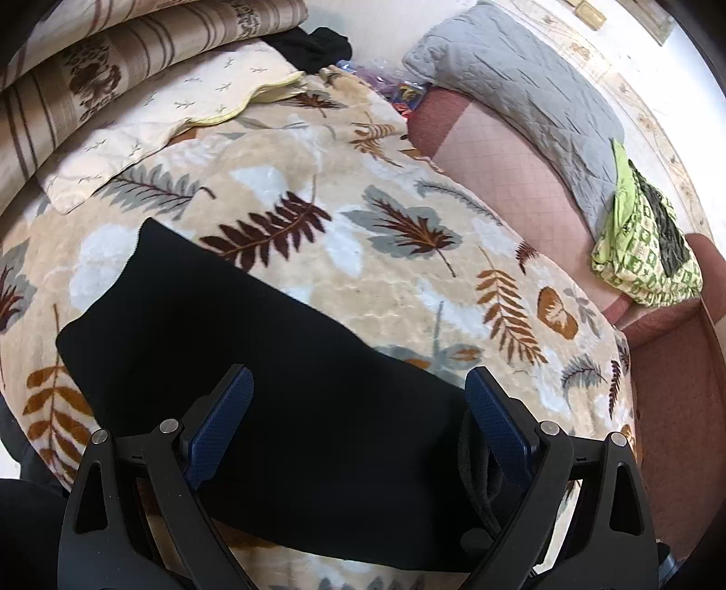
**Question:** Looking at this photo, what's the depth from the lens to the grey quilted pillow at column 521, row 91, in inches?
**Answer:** 15

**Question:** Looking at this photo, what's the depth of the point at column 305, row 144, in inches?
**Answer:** 10

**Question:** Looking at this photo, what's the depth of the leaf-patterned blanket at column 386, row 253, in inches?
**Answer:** 11

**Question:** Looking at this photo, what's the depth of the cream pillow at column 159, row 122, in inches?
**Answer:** 9

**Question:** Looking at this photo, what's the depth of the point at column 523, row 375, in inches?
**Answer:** 11

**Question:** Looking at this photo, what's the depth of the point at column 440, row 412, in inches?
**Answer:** 7

